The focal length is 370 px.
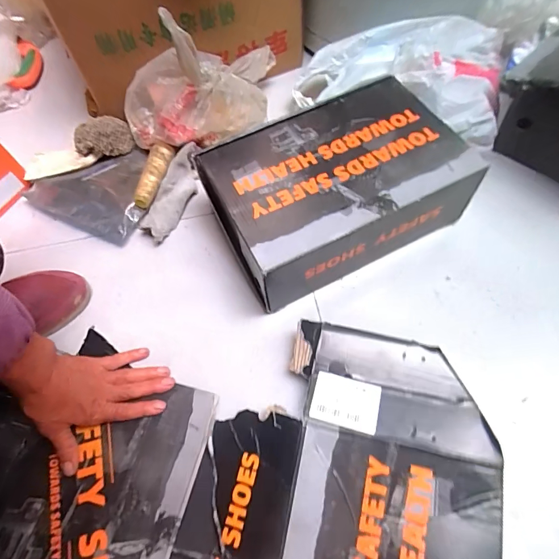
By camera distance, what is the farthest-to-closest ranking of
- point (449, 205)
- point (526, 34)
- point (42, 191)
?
1. point (526, 34)
2. point (42, 191)
3. point (449, 205)

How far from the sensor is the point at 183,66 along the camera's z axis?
0.561m

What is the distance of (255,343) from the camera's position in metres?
0.491

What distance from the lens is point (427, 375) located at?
0.416 m

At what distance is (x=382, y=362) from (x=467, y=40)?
0.586 meters

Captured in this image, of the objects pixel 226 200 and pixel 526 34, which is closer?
pixel 226 200

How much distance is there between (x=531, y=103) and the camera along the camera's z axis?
1.842ft

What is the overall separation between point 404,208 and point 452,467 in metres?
0.285

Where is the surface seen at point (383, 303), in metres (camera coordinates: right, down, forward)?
(0.142, 0.032, 0.513)

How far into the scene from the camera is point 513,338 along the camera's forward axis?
18.79 inches

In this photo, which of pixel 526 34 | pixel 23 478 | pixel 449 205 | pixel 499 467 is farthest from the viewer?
pixel 526 34

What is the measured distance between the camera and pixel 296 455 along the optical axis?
396mm

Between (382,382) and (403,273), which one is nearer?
(382,382)

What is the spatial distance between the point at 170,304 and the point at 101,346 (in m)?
0.103

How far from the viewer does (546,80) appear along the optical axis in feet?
1.736

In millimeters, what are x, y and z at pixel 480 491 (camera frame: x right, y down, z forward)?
(196, 206, 363)

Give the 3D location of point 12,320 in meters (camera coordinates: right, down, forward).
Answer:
(-0.233, 0.036, 0.327)

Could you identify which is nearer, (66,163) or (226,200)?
(226,200)

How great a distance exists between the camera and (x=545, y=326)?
48.6cm

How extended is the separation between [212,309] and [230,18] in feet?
1.608

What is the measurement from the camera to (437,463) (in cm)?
37.6

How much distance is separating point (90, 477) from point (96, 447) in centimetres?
3.1

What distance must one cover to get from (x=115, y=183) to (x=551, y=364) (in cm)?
67.2
